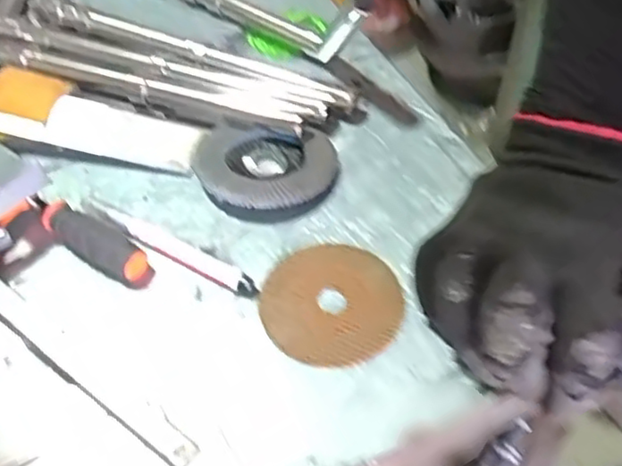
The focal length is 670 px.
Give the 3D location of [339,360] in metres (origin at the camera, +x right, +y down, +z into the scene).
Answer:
(0.015, 0.069, 0.370)

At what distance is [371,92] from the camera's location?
52.2cm

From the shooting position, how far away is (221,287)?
1.317ft

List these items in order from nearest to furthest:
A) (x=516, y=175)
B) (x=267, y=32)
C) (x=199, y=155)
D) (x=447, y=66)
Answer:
(x=516, y=175) → (x=199, y=155) → (x=267, y=32) → (x=447, y=66)

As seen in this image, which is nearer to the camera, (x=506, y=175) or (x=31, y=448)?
(x=31, y=448)

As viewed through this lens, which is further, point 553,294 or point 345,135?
point 345,135

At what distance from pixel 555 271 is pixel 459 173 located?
0.438 ft

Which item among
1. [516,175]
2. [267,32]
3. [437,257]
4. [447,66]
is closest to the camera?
[437,257]

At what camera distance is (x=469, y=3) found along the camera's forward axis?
1576mm

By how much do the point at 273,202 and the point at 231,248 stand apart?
40 millimetres

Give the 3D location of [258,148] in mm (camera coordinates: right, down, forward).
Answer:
(-37, -60, 476)

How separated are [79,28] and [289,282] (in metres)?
0.315

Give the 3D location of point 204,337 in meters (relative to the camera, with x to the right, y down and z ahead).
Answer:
(-0.061, 0.060, 0.386)

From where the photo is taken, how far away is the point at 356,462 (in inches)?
13.25

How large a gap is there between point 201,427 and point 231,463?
2.5 cm

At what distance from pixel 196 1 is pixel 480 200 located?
0.334 m

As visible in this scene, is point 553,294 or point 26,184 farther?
point 26,184

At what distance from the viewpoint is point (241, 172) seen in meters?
0.447

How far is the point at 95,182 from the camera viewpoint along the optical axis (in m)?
0.465

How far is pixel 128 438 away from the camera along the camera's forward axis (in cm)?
34.5

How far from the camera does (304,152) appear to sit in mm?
458

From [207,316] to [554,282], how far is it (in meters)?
0.191

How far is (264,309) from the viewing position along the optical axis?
1.283 feet
